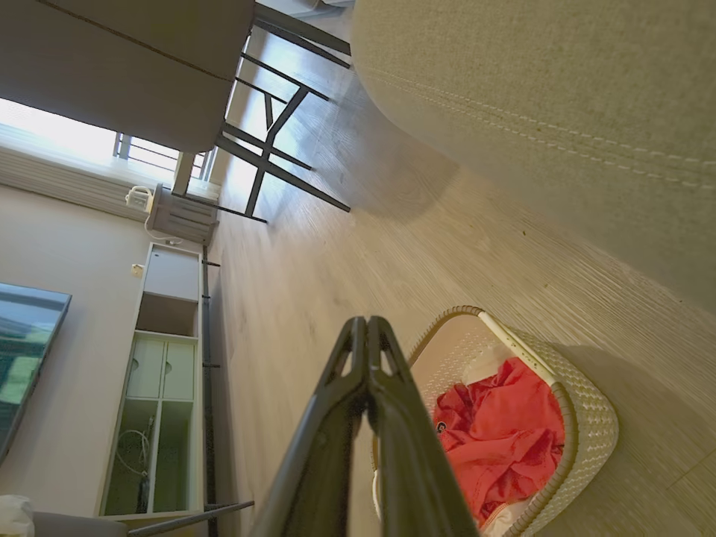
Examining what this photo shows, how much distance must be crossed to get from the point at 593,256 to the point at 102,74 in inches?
36.87

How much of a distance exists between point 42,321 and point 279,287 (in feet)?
5.049

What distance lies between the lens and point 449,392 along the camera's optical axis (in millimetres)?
514

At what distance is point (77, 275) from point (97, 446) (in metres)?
1.330

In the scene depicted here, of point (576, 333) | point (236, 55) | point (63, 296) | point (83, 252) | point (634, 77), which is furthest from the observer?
point (83, 252)

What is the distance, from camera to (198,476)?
1.509m

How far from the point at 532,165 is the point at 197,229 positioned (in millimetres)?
3361

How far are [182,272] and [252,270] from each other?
31.28 inches

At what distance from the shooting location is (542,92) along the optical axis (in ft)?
0.559

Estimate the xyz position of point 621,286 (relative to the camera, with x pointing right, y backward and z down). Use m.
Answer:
(0.313, -0.425, 0.021)

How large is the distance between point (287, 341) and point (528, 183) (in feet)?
4.070

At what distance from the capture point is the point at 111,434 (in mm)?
1611

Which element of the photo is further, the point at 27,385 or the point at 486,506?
the point at 27,385

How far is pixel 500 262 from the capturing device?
0.589 m

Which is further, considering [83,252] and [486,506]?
[83,252]

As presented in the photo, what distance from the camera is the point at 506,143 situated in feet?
0.692

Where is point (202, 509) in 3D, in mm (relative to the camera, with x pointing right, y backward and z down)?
(-600, -1412, 930)

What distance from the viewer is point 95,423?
5.851ft

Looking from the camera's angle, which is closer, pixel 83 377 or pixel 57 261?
pixel 83 377

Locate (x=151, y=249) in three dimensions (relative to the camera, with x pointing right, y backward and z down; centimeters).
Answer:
(-141.8, -253.4, -13.3)

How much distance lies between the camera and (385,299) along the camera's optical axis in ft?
2.825

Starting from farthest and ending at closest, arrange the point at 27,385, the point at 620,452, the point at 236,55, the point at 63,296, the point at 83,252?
the point at 83,252
the point at 63,296
the point at 27,385
the point at 236,55
the point at 620,452

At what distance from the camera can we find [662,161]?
0.431 feet
